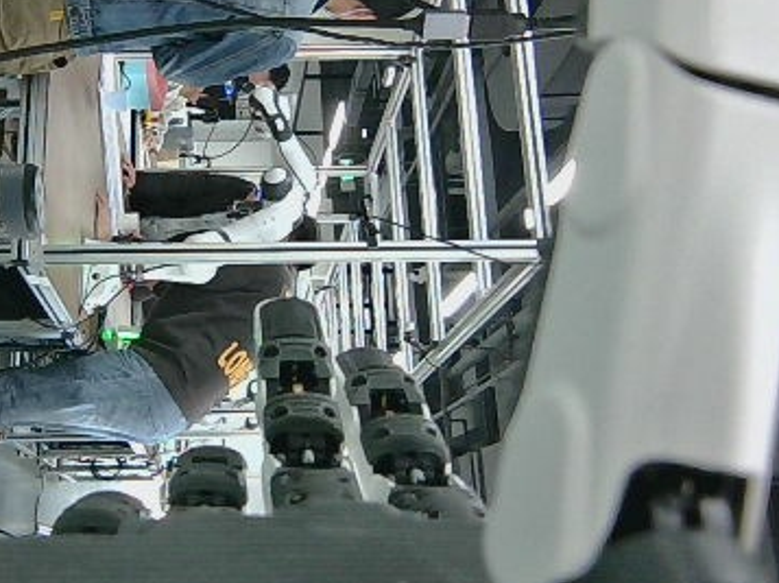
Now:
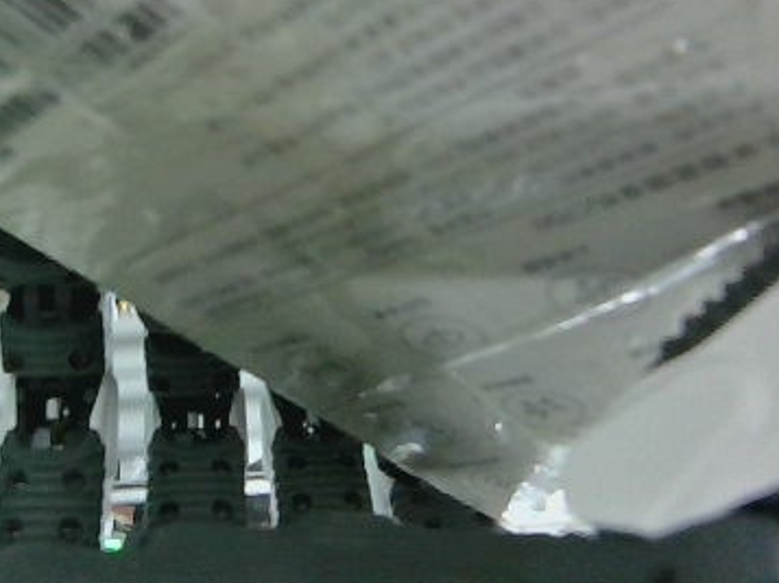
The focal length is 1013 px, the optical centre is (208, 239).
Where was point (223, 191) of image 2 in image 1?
out of view
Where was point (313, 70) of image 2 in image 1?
out of view
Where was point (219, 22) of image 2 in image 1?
out of view
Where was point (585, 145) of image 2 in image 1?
out of view
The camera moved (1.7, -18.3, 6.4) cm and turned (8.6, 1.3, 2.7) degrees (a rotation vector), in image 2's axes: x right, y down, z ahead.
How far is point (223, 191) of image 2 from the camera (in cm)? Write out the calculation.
In image 1: out of view, so can't triangulate
Depth by eye ≈ 10.7 cm
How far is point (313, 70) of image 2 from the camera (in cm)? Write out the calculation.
In image 1: out of view, so can't triangulate
Depth by eye ≈ 9.3 cm
